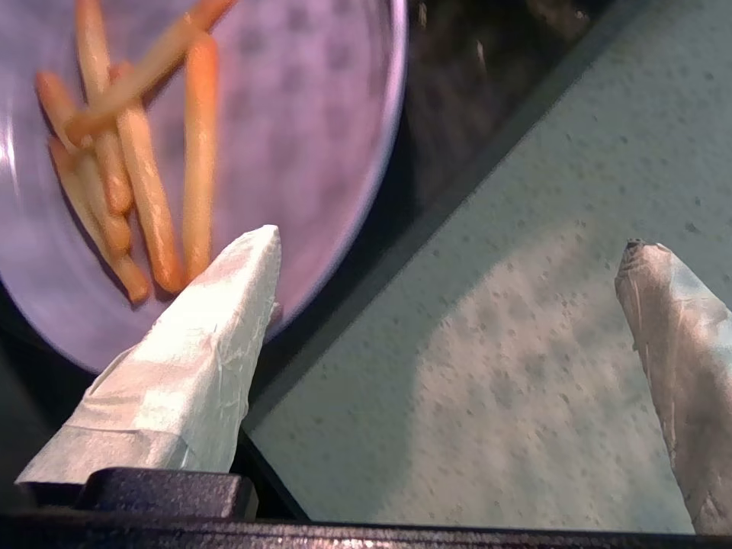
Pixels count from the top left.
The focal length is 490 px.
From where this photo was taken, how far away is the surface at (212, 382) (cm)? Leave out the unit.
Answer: 8
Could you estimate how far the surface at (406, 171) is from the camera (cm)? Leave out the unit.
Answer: 18
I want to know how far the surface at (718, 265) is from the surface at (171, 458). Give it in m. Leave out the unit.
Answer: 0.20
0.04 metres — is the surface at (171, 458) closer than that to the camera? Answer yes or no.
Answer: No
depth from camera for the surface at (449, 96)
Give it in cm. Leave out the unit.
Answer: 17
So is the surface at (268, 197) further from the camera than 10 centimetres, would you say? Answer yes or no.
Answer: Yes
